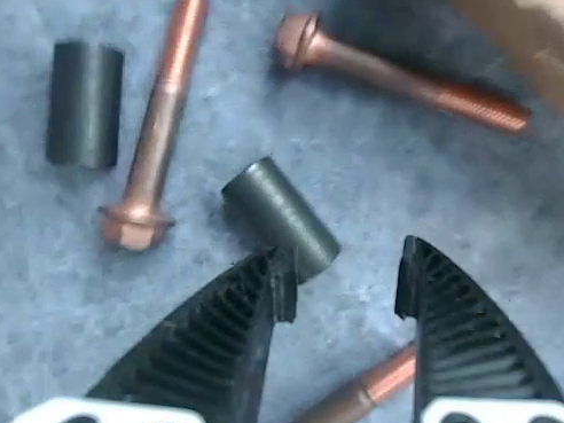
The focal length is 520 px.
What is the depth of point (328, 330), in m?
0.153
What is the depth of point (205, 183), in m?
0.152
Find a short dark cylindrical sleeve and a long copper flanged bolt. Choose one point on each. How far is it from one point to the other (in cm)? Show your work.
Short dark cylindrical sleeve: at (280, 218), depth ≈ 13.7 cm
Long copper flanged bolt: at (154, 126), depth ≈ 14.3 cm
Difference in the image plane ≈ 4.3 cm
Depth difference = 14.3 − 13.7 = 0.6 cm
Straight-line distance = √(difference in the image plane² + depth difference²) = √(4.3² + 0.6²) = 4.3 cm
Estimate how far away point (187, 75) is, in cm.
14.6
